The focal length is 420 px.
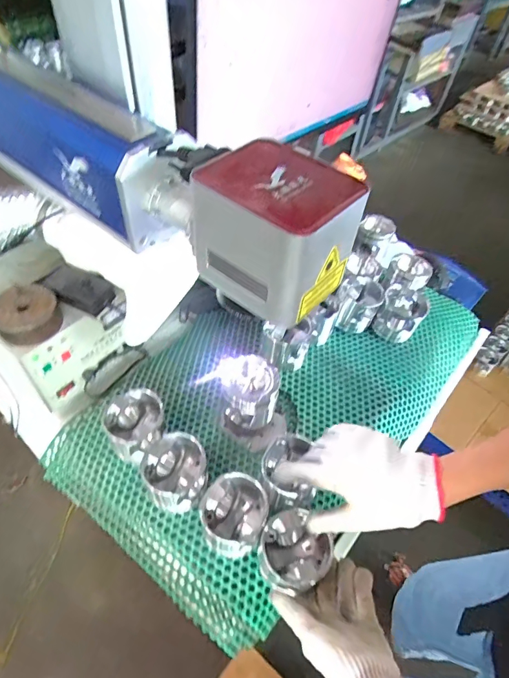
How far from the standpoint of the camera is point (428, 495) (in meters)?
0.402

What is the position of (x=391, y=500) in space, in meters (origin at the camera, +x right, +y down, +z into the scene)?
(0.135, 0.158, 0.408)

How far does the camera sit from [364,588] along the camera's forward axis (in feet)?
1.599

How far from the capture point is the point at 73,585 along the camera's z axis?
110.2cm

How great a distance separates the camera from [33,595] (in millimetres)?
1091

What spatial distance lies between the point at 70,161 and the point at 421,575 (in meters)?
0.918

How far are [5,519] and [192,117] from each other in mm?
1215

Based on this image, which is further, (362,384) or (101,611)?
(101,611)

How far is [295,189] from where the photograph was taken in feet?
1.076

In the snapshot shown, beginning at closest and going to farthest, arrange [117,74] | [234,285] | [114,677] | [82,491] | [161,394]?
[234,285] < [117,74] < [82,491] < [161,394] < [114,677]

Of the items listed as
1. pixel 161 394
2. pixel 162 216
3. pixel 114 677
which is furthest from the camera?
pixel 114 677

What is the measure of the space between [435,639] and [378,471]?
528mm

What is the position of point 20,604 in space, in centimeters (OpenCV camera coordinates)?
(-61.0, 69.4, 108.5)

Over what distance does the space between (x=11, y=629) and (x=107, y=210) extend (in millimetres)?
1171

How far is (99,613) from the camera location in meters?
1.085

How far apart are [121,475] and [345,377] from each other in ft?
1.241

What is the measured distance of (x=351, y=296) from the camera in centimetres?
75.8

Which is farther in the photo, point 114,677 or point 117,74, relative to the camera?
point 114,677

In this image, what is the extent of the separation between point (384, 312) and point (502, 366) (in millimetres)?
977

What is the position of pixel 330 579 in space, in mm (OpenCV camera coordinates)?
(91, 288, 497)

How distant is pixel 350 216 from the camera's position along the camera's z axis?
32.1cm

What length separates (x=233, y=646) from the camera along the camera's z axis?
469 mm

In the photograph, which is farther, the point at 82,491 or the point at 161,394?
the point at 161,394
